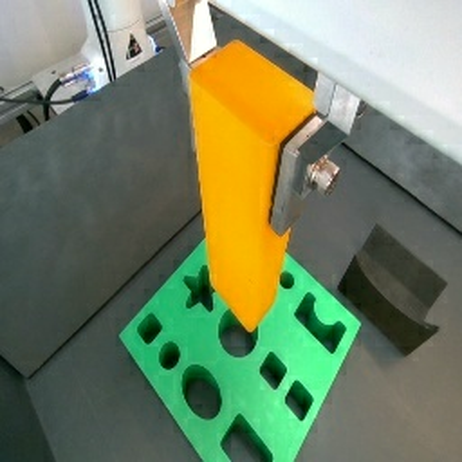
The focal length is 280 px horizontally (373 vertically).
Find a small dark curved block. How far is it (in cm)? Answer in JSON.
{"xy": [392, 286], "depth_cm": 45.9}
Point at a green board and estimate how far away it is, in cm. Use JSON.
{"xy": [311, 376], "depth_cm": 34.9}
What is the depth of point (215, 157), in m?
0.146
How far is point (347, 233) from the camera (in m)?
0.510
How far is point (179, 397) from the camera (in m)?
0.336
